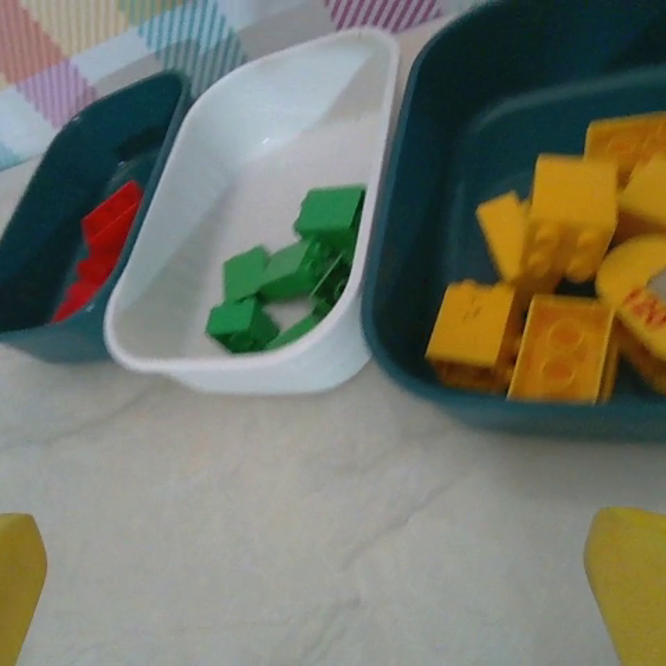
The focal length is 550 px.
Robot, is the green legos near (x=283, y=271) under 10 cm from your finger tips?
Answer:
no
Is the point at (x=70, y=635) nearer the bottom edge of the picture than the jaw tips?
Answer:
yes
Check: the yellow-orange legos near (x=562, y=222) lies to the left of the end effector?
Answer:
no
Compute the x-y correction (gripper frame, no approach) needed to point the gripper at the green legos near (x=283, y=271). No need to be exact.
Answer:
left by 1 cm; down by 4 cm
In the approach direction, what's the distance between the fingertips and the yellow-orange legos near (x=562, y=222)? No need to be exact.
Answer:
15 cm
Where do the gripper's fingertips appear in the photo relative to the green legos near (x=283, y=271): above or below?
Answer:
below
